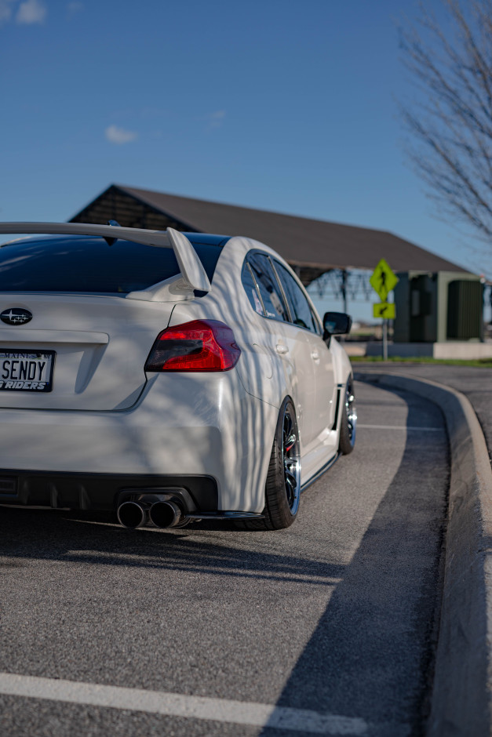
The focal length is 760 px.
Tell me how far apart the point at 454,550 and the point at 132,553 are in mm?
1630

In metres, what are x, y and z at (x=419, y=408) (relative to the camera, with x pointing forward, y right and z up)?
(11.02, 2.52, -0.58)

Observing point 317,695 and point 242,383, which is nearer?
point 317,695

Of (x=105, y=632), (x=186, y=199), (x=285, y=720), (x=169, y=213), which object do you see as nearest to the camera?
(x=285, y=720)

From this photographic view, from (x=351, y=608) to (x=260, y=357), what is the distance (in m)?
1.33

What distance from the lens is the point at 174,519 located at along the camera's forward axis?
342 centimetres

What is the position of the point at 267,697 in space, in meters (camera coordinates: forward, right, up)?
(2.35, 0.07, -1.02)

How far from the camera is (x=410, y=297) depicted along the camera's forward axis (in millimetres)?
28328

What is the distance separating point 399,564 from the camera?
3.78m

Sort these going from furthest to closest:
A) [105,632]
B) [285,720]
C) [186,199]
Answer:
1. [186,199]
2. [105,632]
3. [285,720]

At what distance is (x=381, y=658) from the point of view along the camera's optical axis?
2660 mm

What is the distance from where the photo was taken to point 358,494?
5383 mm

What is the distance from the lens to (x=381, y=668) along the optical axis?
8.46ft

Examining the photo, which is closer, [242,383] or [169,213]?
[242,383]

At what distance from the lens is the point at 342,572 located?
364cm

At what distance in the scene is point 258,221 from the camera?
40.0 m

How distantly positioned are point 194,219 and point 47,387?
3089 cm

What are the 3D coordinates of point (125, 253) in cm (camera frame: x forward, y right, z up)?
(427, -68, 65)

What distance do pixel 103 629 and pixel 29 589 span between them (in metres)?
0.61

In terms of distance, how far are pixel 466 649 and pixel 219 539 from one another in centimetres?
197

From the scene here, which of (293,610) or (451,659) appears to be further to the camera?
(293,610)

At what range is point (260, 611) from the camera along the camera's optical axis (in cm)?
311

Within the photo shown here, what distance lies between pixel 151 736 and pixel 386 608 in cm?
134
